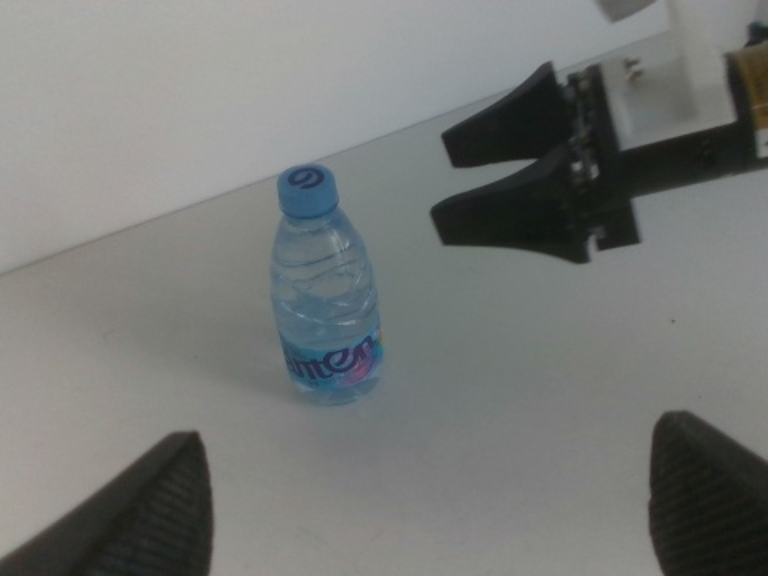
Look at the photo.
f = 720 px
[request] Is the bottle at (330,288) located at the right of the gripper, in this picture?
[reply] no
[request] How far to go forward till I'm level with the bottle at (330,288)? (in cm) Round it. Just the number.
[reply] 28
